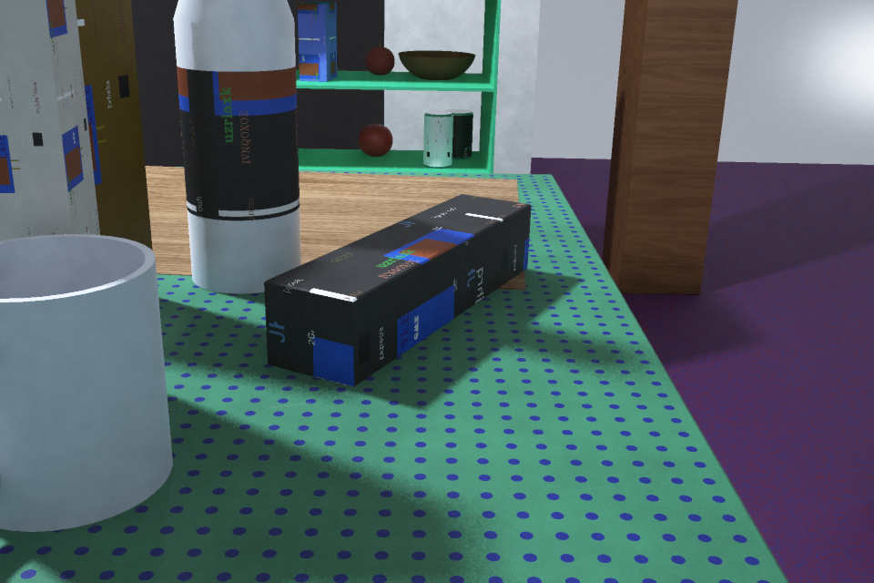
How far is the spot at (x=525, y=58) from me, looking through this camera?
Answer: roughly 2642 mm
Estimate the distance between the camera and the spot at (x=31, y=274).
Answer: roughly 314 mm
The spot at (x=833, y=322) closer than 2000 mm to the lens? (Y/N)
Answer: N
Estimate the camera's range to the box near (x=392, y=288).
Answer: roughly 391 mm
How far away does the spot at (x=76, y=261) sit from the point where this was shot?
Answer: roughly 317 mm
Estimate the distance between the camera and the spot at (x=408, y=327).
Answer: roughly 410 mm
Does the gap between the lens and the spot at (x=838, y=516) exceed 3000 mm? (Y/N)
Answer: N
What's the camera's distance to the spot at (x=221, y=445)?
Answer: roughly 331 mm
